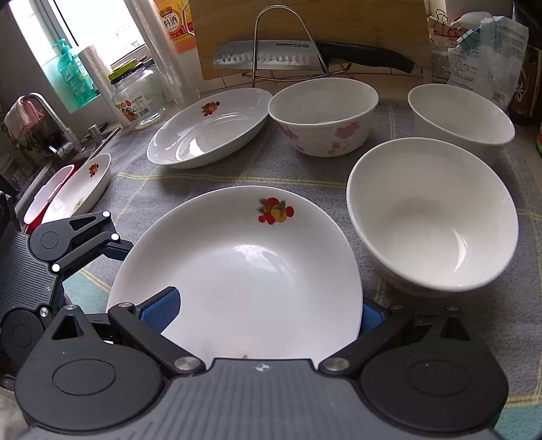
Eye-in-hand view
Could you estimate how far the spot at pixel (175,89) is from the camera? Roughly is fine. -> 42 cm
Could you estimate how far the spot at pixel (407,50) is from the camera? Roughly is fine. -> 22 cm
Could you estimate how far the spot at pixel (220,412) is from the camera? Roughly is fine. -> 4 cm
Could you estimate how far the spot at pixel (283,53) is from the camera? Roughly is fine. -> 29 cm
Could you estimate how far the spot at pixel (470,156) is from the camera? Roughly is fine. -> 12 cm
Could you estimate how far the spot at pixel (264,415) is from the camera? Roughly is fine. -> 4 cm
